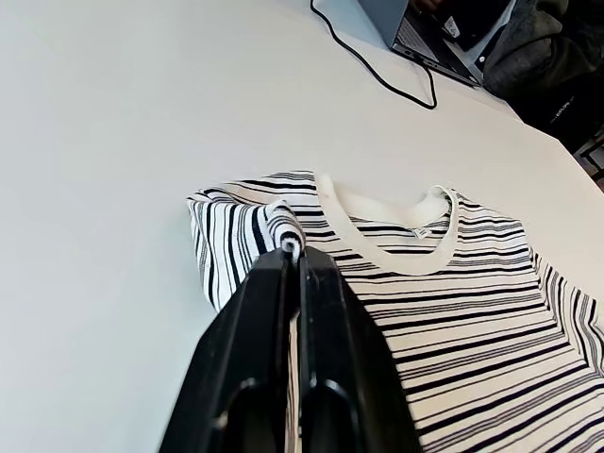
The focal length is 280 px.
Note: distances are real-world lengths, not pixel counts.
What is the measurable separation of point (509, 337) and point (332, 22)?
45.7cm

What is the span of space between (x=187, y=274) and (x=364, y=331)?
0.112m

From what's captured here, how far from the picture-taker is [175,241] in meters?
0.154

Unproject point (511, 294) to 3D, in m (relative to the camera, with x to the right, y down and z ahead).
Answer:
(0.177, 0.044, 0.245)

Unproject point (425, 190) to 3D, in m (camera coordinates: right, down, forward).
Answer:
(0.120, -0.053, 0.284)

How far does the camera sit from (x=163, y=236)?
0.503 ft

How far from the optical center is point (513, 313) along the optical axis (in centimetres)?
23.3

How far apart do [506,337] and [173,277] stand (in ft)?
0.774

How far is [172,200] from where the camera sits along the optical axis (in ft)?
0.548

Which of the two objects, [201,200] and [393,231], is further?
[393,231]

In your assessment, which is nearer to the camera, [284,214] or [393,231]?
[284,214]

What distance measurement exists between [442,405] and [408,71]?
0.464 m

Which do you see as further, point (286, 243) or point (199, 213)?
point (199, 213)

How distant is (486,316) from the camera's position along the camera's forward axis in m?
0.218

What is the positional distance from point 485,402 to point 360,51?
0.437 m

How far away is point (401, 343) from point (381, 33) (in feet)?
1.704

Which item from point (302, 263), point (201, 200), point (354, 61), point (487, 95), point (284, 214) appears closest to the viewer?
point (302, 263)

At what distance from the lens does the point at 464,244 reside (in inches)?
10.19

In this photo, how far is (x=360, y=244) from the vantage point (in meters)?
0.201

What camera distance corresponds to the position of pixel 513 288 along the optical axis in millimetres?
252

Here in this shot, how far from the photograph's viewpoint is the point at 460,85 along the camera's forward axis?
0.523 m

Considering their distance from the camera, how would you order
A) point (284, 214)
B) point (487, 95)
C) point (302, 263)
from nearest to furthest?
1. point (302, 263)
2. point (284, 214)
3. point (487, 95)

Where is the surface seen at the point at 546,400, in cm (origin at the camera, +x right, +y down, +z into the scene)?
(17.2, 11.1, 20.0)
